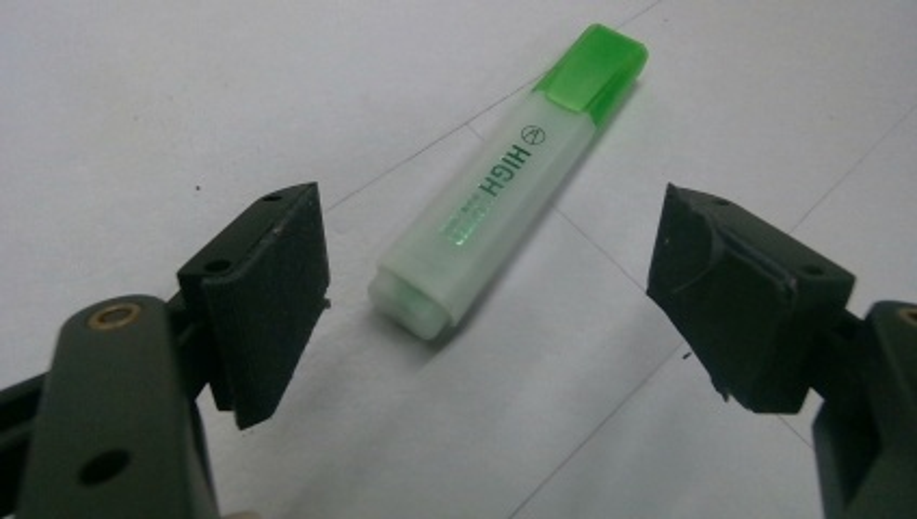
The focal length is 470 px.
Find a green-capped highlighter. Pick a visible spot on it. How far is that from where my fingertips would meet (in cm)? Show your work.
Where the fingertips would meet: pixel (479, 239), depth ≈ 10.8 cm
Green-capped highlighter: pixel (444, 258), depth ≈ 11.6 cm
Ahead = object depth - fingertip depth = 11.6 - 10.8 = 0.8 cm
Right of the fingertips ≈ -0.8 cm
Down from the fingertips ≈ 0.4 cm
Distance = √(ahead² + right² + down²) = √(0.8² + (-0.8)² + 0.4²) = 1.2 cm
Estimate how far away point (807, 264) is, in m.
0.07
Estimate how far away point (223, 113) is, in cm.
15.3
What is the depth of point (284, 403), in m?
0.11
